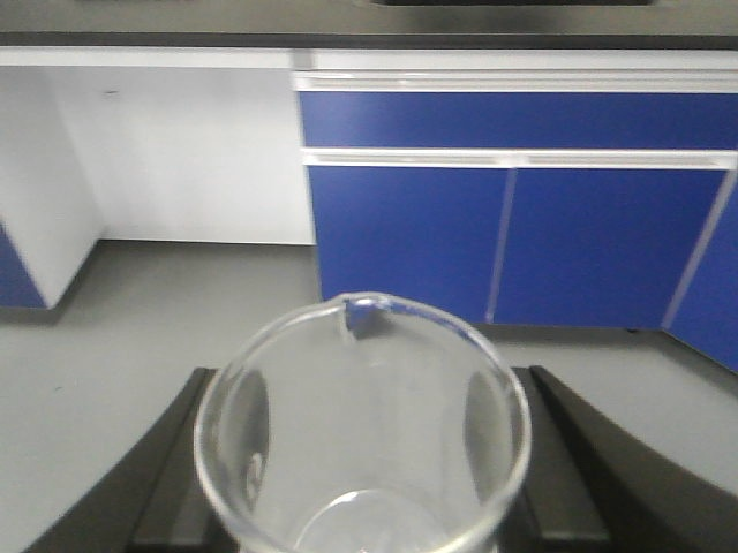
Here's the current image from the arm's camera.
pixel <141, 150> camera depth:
1.48 metres
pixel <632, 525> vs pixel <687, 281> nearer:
pixel <632, 525>
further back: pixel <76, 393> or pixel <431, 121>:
pixel <76, 393>
